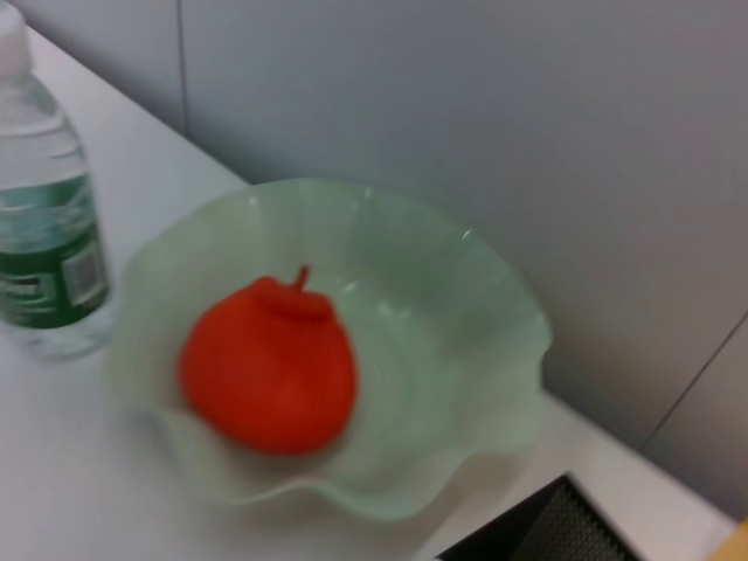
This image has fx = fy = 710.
What does the fruit plate measure across? (Unit: cm) 20.6 cm.
Check which of the bottle and the fruit plate is farther from the camera. The fruit plate.
